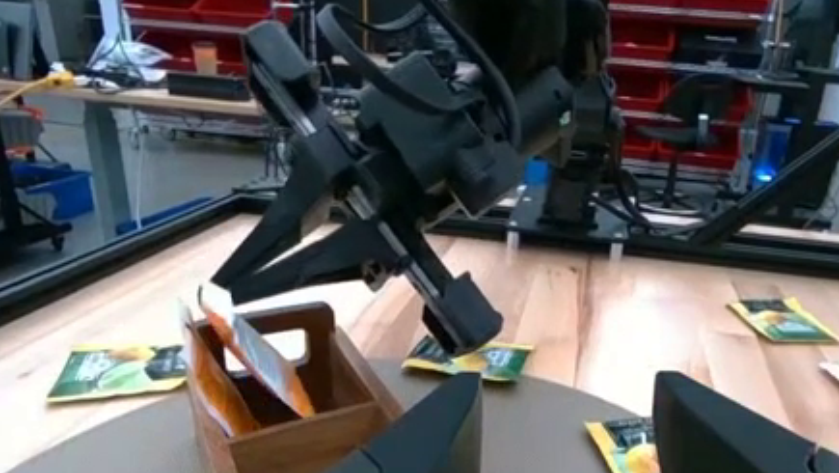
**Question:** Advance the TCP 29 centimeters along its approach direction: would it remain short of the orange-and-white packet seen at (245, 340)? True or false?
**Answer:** false

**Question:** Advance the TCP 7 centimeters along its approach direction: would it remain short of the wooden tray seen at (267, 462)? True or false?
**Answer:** true

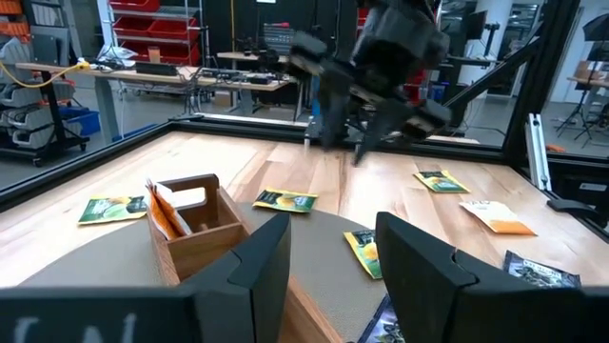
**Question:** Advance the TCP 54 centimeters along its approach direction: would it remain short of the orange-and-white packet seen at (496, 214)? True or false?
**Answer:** false

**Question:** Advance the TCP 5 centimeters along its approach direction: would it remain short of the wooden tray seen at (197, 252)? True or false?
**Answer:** true

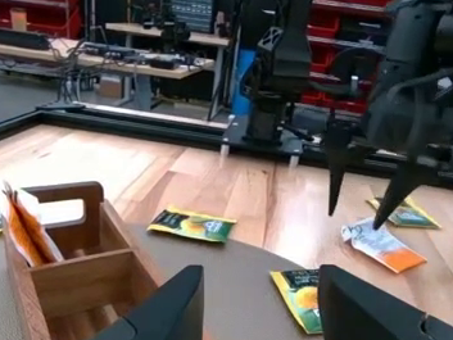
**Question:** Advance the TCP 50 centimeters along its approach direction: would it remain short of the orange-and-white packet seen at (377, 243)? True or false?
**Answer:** false

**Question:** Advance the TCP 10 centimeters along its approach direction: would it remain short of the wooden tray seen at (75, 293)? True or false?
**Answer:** true

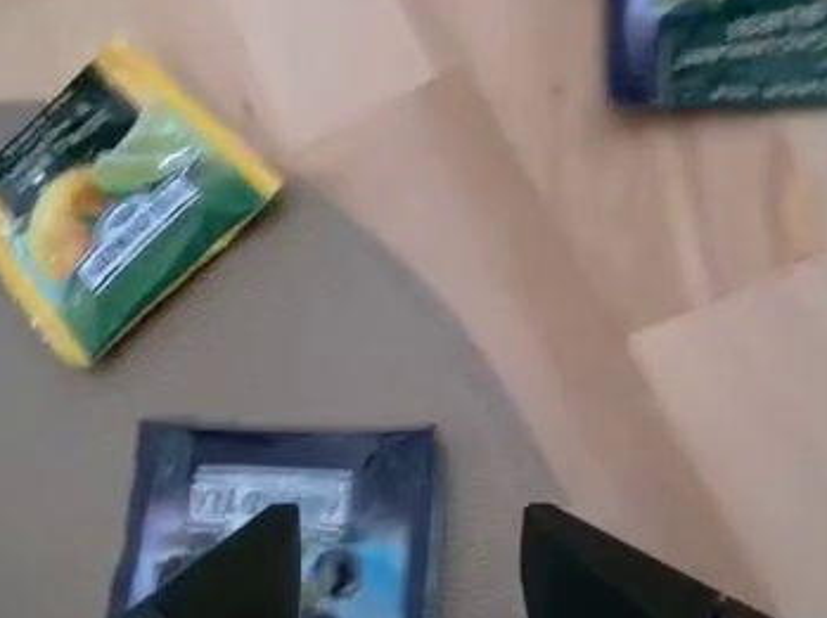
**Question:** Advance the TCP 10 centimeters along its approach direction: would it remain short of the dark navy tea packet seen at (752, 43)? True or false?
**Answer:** false

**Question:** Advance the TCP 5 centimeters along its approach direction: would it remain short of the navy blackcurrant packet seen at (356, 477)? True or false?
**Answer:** false

